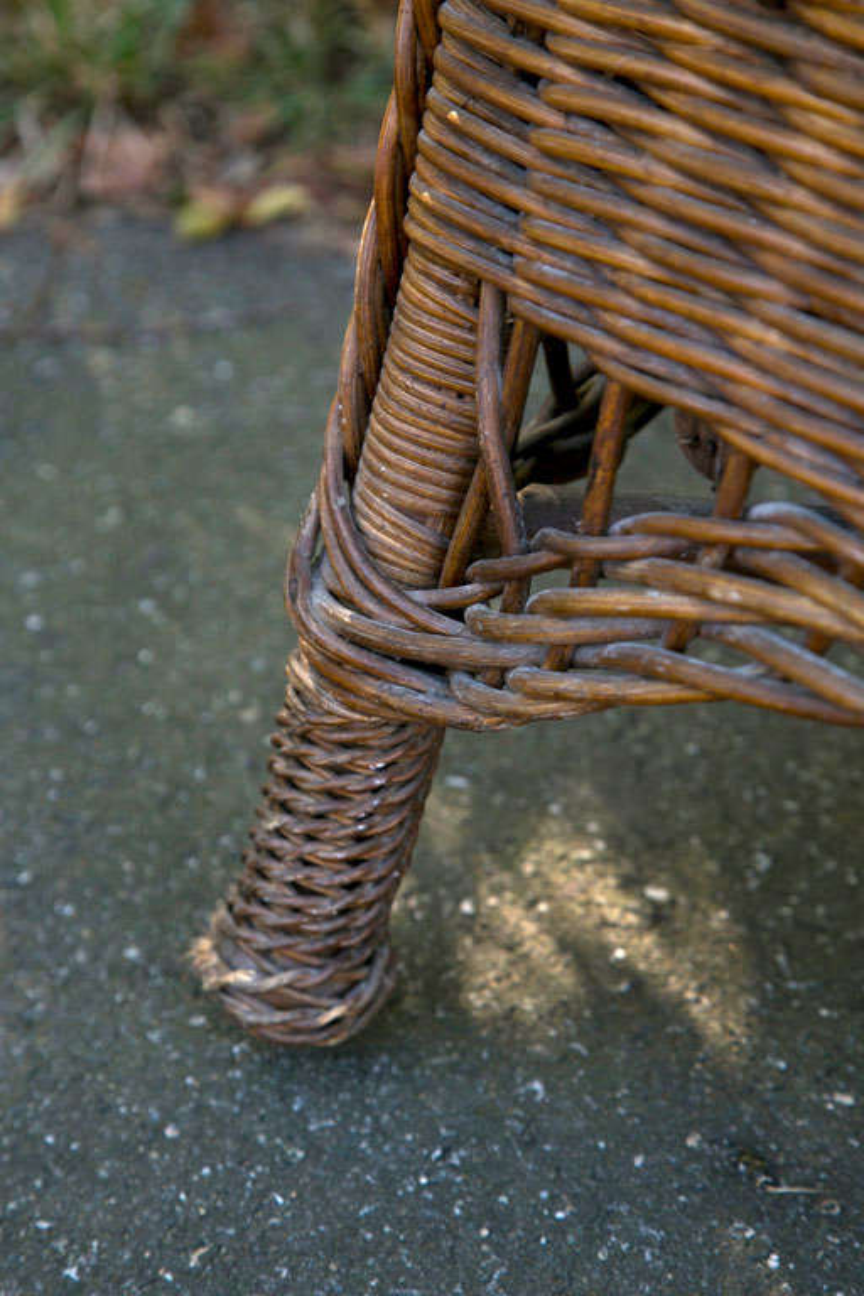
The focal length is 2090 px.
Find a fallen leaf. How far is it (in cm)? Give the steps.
Position in the image: (120, 161)
Opposite edges: (78, 181), (164, 139)
Size in the image = √((164 − 78)² + (181 − 139)²) = 96 px
Physical size ≈ 5.0 cm
Depth = focal length × physical size / size in the image = 2090 × 5.0 / 96 = 108.9 cm
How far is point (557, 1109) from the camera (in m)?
0.51
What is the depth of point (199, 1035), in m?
0.53
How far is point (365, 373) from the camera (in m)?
0.45
